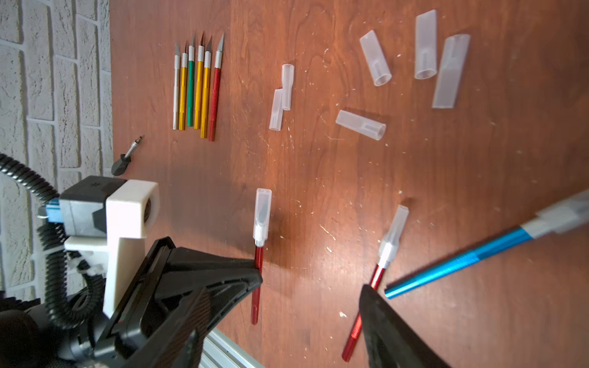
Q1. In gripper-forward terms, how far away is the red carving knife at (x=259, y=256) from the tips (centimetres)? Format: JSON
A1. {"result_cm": 7.3}

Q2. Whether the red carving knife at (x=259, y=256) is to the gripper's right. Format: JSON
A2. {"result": false}

